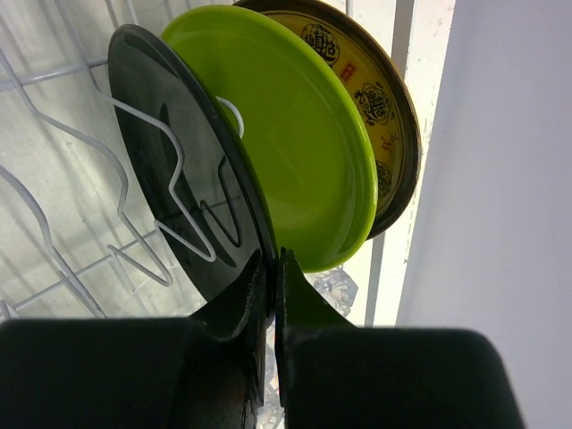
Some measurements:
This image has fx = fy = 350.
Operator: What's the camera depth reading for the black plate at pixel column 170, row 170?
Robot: 19.0 centimetres
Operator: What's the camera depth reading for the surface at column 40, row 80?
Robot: 17.4 centimetres
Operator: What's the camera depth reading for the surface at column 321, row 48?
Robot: 17.3 centimetres
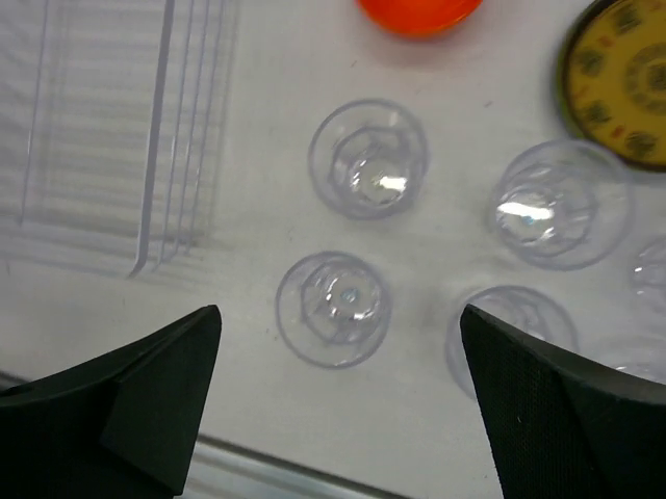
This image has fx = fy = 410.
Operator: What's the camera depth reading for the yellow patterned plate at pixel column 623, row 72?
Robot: 31.8 centimetres
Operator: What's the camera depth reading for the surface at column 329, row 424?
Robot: 38.1 centimetres
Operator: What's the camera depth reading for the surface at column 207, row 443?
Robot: 40.4 centimetres
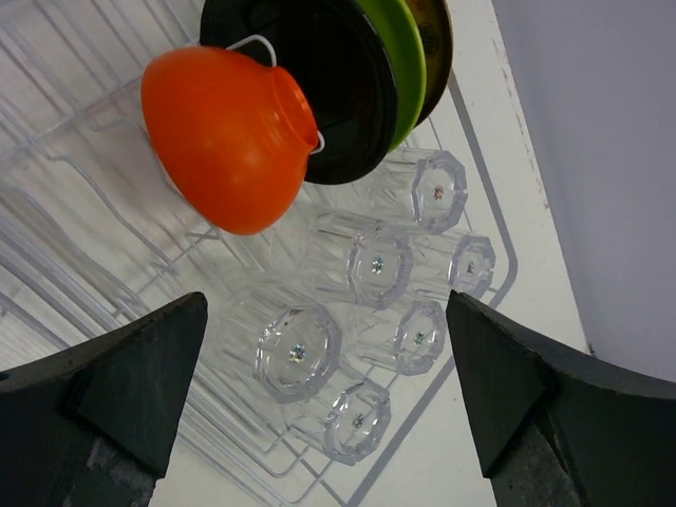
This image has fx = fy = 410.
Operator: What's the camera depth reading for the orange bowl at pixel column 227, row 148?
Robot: 20.0 centimetres
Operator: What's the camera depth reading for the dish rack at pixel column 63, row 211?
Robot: 26.5 centimetres
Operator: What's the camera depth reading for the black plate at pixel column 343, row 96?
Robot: 26.1 centimetres
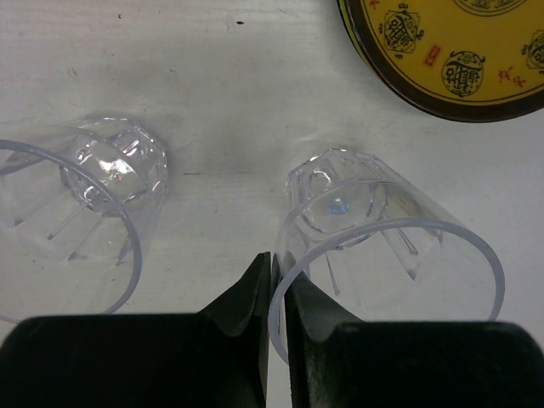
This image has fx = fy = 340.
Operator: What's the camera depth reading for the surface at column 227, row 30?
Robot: 17.4 centimetres
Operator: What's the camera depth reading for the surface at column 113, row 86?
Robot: 18.3 centimetres
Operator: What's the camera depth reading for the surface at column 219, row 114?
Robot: 19.4 centimetres
